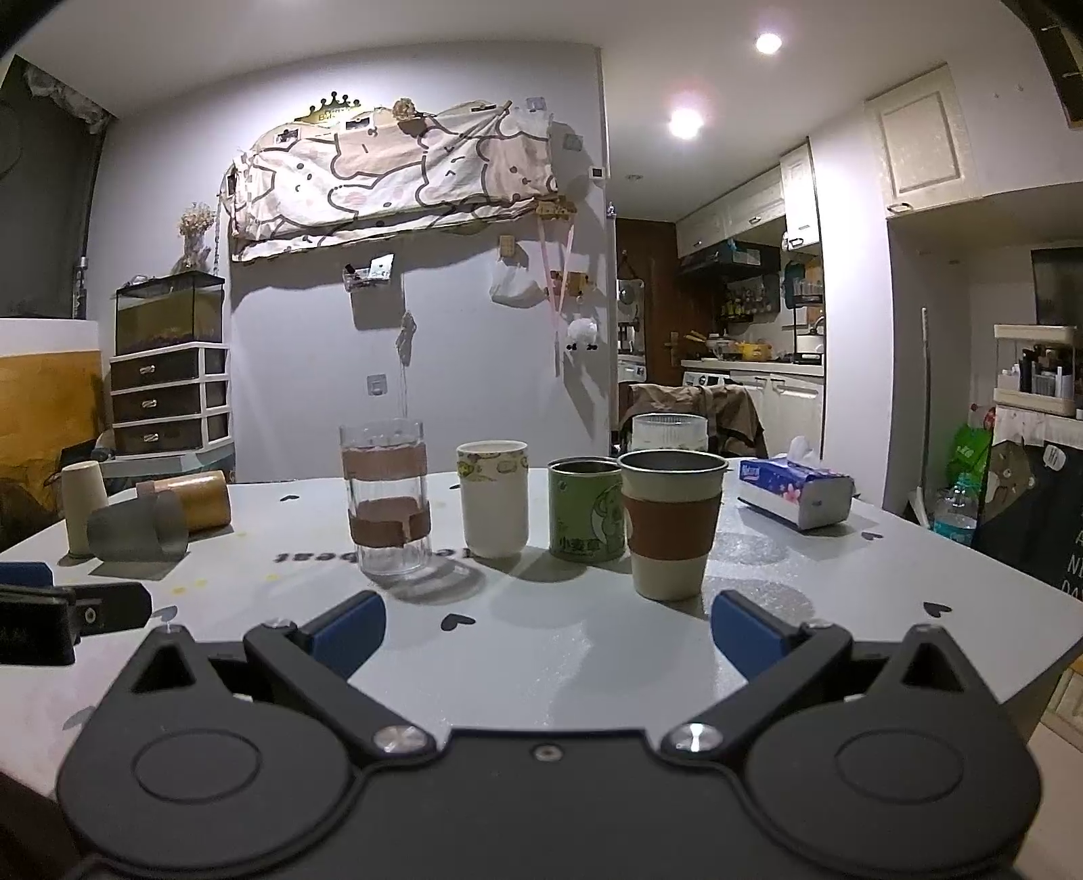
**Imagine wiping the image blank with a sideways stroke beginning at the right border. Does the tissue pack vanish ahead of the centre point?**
yes

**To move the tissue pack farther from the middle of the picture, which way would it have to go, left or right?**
right

